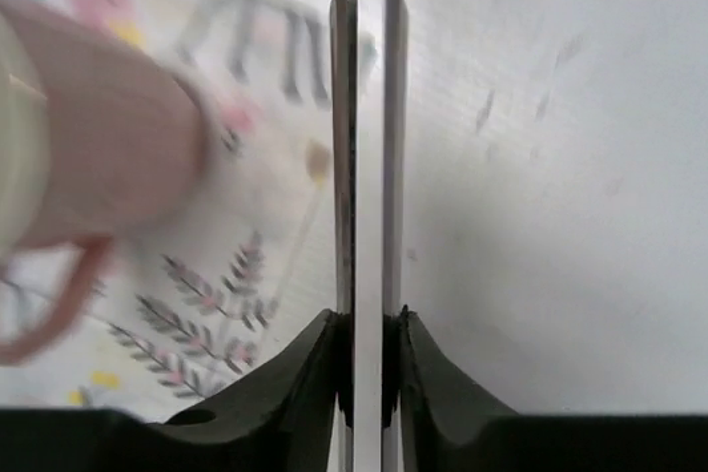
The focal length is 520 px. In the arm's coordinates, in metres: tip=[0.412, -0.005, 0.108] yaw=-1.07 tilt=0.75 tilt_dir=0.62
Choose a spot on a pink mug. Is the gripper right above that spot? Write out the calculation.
Pink mug: pixel (88, 137)
Going straight down, the gripper lands at: (400, 272)
Gap right in the picture: about -0.084 m
Gap up in the picture: about 0.052 m
Picture right, in the arm's axes = (cos(yaw), sin(yaw)) = (cos(-1.07), sin(-1.07)) = (0.480, -0.877)
Picture up, in the arm's axes = (-sin(yaw), cos(yaw)) = (0.877, 0.480)
Move = gap right * picture right + gap up * picture up = -0.084 * (0.480, -0.877) + 0.052 * (0.877, 0.480) = (0.005, 0.099) m
New position = tip + move = (0.412, -0.005) + (0.005, 0.099) = (0.417, 0.094) m
Distance to move = sqrt(0.005^2 + 0.099^2) = 0.099 m
Lined up (within 0.02 m)? 0.099 >= 0.02, so no
